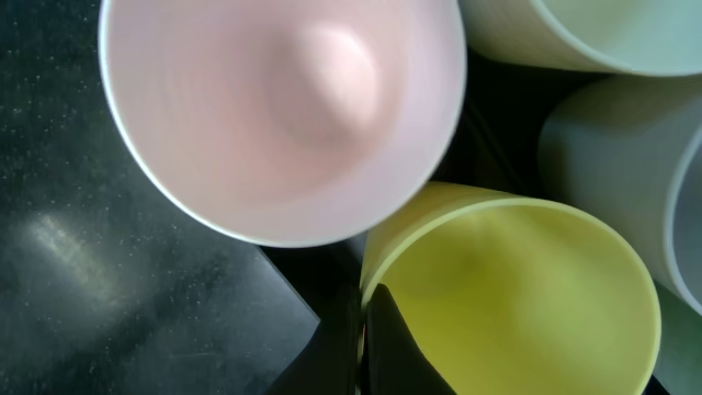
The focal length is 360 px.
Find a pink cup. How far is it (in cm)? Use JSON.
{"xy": [280, 110], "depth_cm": 14.6}
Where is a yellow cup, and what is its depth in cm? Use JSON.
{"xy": [516, 285], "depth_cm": 14.4}
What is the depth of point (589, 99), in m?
0.123
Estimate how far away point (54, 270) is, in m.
0.182
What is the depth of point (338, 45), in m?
0.146
